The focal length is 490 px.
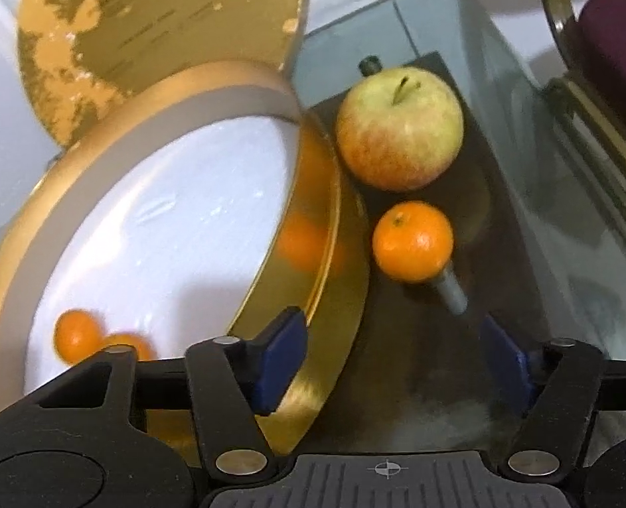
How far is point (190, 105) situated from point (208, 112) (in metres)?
0.02

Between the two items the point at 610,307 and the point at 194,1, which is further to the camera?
the point at 194,1

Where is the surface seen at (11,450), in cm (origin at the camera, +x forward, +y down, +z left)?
(6.0, 3.0, 4.6)

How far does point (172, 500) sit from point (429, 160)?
24.6 cm

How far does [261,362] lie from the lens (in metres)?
0.11

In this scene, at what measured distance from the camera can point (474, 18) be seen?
0.44m

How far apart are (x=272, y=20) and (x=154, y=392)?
1.358ft

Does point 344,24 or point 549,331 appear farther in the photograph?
point 344,24

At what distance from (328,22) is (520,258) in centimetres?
39.6

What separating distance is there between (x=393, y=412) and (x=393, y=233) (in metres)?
0.10

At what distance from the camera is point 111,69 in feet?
1.54

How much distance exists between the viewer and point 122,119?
0.45m

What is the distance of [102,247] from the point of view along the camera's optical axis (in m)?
0.44

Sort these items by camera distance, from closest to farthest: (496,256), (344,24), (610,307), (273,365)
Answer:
(273,365) → (610,307) → (496,256) → (344,24)

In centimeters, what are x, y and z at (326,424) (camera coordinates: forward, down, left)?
(26.4, 9.4, -0.5)

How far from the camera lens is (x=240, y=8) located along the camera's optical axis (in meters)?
0.43

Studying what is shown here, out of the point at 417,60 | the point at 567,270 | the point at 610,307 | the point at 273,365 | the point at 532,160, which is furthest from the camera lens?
the point at 417,60

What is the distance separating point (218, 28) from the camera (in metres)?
0.44

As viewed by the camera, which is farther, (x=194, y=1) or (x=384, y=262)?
(x=194, y=1)

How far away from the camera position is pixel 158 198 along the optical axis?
431 mm

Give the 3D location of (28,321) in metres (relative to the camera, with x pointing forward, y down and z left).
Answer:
(0.436, 0.071, 0.287)

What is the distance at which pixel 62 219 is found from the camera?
1.543ft

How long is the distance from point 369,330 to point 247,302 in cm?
10.0
